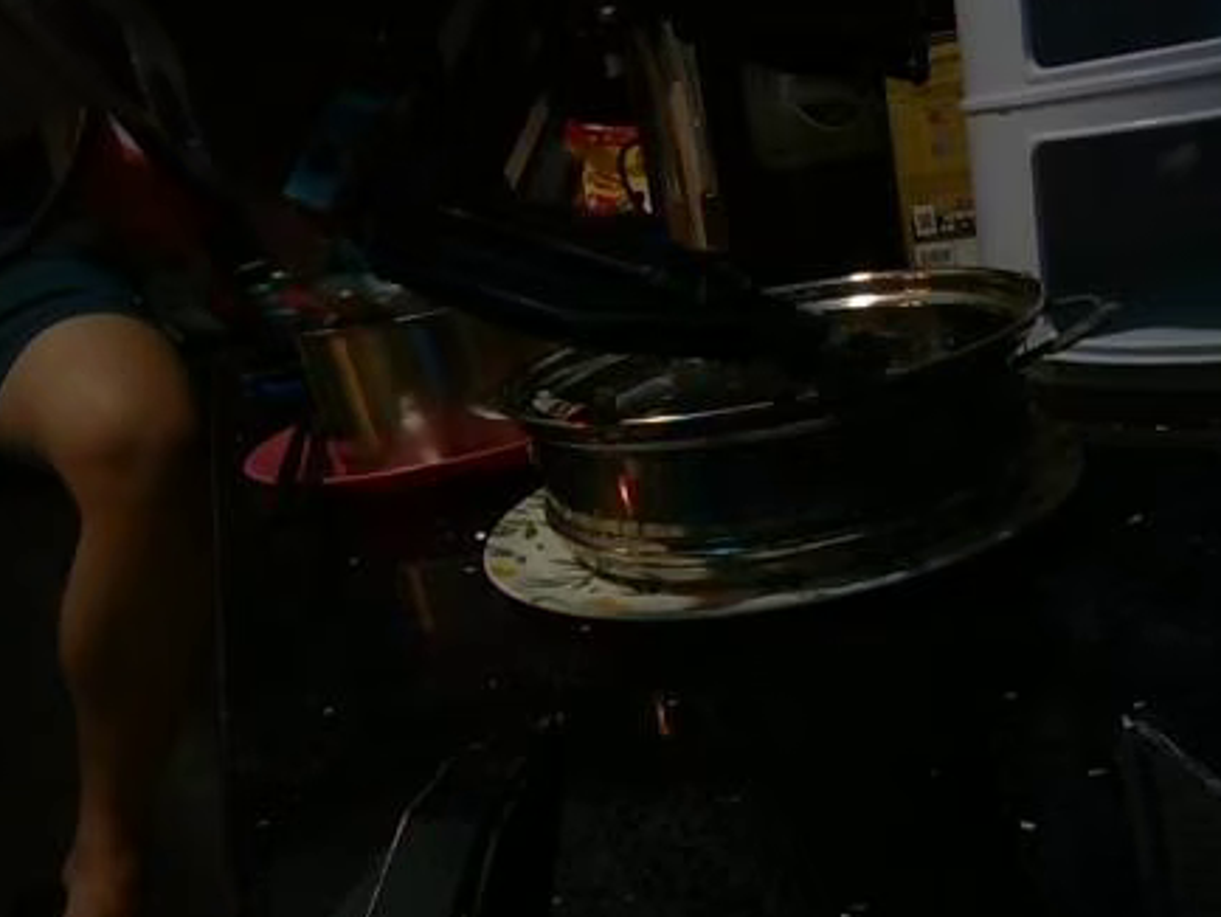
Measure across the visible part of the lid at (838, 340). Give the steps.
Real span ≈ 16.0 cm
Opposite edges: (532, 429), (1035, 284)
Span in pixels = √((1035 - 532)² + (429 - 284)²) = 523 px
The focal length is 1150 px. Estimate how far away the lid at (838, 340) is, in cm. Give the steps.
Depth = focal length · real span / span in pixels = 1150 · 16.0 / 523 = 35.2 cm
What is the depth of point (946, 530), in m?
0.32
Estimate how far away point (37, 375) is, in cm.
90.6
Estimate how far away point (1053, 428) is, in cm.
36.2
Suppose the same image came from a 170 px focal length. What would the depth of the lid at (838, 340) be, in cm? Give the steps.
Depth = focal length · real span / span in pixels = 170 · 16.0 / 523 = 5.2 cm
